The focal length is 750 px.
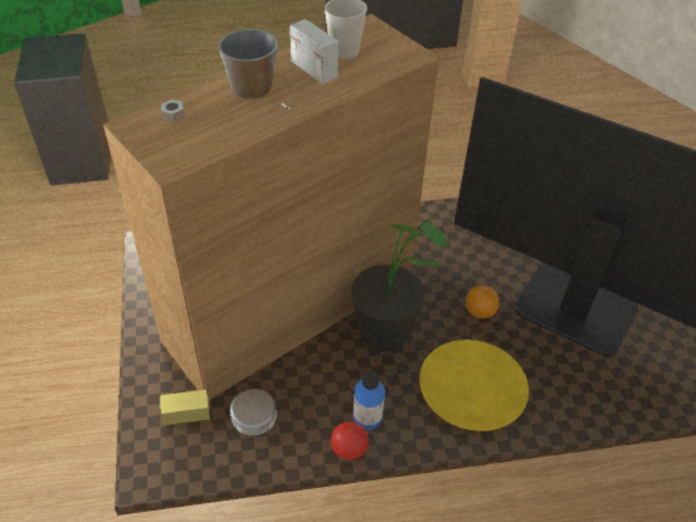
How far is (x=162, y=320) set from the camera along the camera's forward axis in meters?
1.416

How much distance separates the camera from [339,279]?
4.846 ft

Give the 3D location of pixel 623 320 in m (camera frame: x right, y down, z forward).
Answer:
(0.569, 0.122, 1.585)

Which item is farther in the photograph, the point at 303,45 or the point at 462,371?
the point at 462,371

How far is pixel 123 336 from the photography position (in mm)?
1533

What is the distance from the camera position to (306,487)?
4.403 feet

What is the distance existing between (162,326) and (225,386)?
0.169 metres

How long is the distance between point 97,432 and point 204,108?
1537 mm

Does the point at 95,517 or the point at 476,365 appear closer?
the point at 476,365

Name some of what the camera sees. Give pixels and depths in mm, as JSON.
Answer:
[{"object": "box", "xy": [314, 50], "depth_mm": 1178}, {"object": "cup", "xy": [251, 72], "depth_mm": 1129}, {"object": "monitor", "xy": [628, 222], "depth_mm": 1398}, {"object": "bottle", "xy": [369, 401], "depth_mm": 1337}]

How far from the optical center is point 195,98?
3.845 ft

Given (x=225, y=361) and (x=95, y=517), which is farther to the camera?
(x=95, y=517)

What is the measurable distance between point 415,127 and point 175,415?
68.2 centimetres

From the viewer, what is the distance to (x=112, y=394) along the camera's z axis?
244.6 centimetres

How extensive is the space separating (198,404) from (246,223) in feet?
1.292

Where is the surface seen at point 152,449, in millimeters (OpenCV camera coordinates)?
(-357, 346, 1361)

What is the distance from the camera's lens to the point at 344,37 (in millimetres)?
1217

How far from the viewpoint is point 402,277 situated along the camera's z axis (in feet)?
4.892
